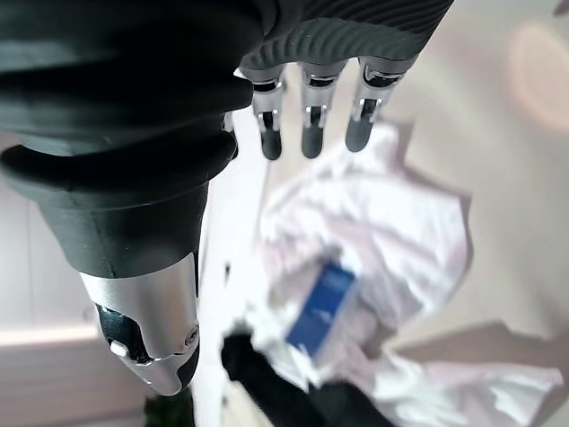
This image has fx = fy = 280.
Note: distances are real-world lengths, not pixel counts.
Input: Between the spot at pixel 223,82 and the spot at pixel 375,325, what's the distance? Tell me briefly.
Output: 0.341 m
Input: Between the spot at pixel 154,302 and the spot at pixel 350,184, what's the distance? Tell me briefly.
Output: 0.331 m
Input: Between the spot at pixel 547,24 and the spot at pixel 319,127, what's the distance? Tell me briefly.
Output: 0.230 m
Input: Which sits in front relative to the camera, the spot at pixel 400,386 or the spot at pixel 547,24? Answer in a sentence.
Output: The spot at pixel 547,24 is closer to the camera.
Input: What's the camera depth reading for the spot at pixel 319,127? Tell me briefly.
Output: Maybe 0.158 m.
